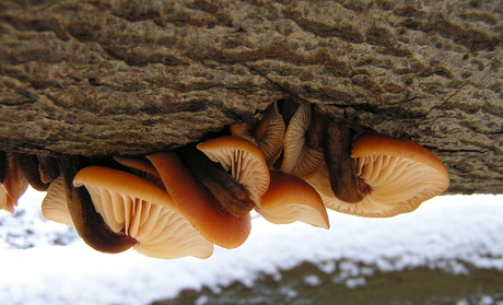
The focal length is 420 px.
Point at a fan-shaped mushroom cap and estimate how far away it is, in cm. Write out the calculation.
Location: (389, 177)
Endpoints: (316, 188), (445, 168)
Span in the image = sqrt((445 - 316)**2 + (188 - 168)**2) = 131 px
Physical span ~ 3.7 cm
Distance = focal length * physical span / span in the image = 420 * 3.7 / 131 = 11.9 cm
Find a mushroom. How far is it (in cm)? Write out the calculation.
Location: (142, 213)
Endpoints: (79, 171), (207, 257)
Span in the image = sqrt((207 - 79)**2 + (257 - 171)**2) = 154 px
Physical span ~ 4.2 cm
Distance = focal length * physical span / span in the image = 420 * 4.2 / 154 = 11.5 cm
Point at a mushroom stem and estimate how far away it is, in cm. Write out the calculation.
Location: (89, 212)
Endpoints: (60, 160), (113, 253)
Span in the image = sqrt((113 - 60)**2 + (253 - 160)**2) = 107 px
Physical span ~ 3.0 cm
Distance = focal length * physical span / span in the image = 420 * 3.0 / 107 = 11.8 cm
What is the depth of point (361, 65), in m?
0.10
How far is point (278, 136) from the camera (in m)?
0.12
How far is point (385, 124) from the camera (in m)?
0.11
